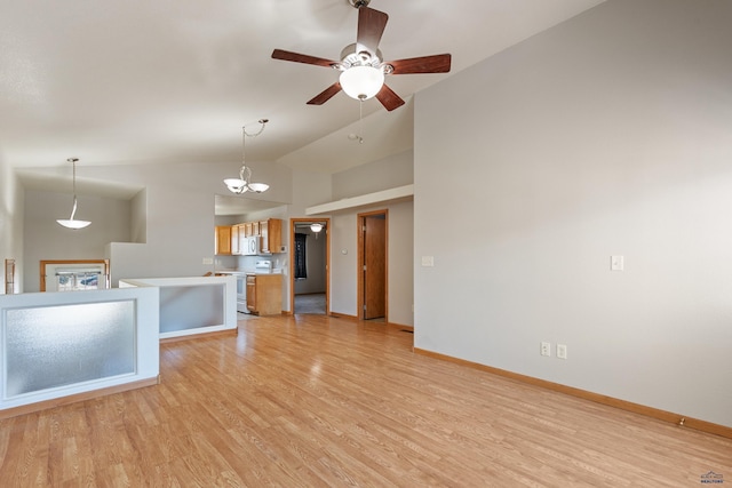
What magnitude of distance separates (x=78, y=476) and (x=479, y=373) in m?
3.24

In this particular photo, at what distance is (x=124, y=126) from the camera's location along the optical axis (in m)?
3.83

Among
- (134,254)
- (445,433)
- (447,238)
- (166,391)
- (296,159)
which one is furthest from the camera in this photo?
(296,159)

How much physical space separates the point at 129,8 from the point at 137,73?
0.80 meters

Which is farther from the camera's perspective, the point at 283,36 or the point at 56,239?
the point at 56,239

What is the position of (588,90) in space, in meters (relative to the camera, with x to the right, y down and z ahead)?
(1.91, -1.31, 3.04)

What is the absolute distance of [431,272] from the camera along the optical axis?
429 centimetres

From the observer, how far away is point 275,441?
229cm

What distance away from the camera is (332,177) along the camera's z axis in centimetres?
772

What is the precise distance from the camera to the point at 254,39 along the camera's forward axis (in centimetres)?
267

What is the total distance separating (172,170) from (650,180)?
6406 millimetres

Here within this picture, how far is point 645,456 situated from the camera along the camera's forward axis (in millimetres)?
2137

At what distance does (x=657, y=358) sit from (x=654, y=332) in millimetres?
196

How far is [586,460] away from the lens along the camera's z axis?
2.09 meters

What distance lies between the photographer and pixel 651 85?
8.93ft

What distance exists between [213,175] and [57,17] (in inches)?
177

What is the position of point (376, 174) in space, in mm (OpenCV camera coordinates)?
(201, -1290, 6562)

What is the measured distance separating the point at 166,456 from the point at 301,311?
578cm

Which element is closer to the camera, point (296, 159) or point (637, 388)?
point (637, 388)

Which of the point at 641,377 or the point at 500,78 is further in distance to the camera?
the point at 500,78

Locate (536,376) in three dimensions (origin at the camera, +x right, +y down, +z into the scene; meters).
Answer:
(1.60, 1.24, 3.32)

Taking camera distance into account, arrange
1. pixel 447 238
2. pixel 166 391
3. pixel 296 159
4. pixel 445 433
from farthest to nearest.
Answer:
pixel 296 159, pixel 447 238, pixel 166 391, pixel 445 433

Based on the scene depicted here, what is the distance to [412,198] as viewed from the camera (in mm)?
5426
